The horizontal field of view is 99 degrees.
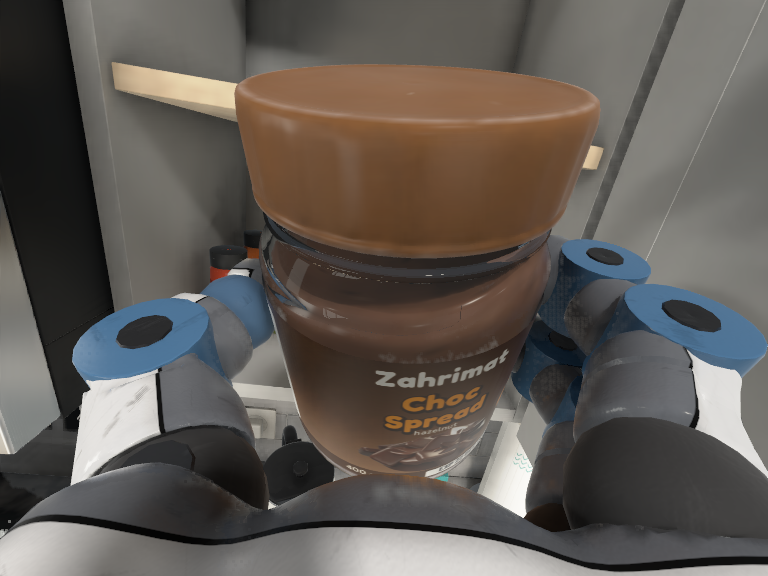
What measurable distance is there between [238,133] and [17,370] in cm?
38.5

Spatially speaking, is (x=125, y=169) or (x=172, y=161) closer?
(x=125, y=169)

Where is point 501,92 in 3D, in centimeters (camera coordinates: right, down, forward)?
(2.2, -3.7, 6.2)

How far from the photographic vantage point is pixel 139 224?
0.293 m

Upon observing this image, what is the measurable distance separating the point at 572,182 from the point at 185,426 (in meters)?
0.081

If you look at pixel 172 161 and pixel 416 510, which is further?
pixel 172 161

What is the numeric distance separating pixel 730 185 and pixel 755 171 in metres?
0.011

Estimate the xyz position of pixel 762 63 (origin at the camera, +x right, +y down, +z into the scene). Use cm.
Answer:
(19.0, -11.3, 16.3)

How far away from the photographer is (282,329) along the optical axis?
0.257ft

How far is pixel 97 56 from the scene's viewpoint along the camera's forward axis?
229 mm

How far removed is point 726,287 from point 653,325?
16.2 centimetres

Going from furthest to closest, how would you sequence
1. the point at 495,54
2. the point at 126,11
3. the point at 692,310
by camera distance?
the point at 495,54 → the point at 126,11 → the point at 692,310

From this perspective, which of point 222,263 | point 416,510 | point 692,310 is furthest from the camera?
point 222,263

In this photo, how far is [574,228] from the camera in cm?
30.0

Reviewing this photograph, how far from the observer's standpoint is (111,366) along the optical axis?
0.216ft

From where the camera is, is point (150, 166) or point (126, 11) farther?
point (150, 166)

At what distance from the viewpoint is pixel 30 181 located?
0.711 ft

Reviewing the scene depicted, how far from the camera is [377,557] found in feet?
0.092

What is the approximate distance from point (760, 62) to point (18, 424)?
1.636 ft

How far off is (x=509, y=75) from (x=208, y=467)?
0.106 metres

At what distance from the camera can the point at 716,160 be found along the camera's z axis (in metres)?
0.179

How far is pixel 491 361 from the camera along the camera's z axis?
0.237 ft

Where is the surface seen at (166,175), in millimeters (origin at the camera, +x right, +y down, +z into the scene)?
(-216, -112, 323)
